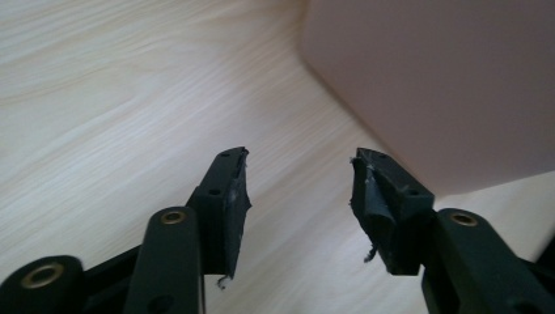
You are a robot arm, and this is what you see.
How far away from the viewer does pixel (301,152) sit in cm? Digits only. 17.4
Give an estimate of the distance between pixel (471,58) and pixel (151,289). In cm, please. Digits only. 13.4
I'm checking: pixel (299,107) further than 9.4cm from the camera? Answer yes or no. yes
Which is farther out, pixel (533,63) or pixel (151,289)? pixel (533,63)
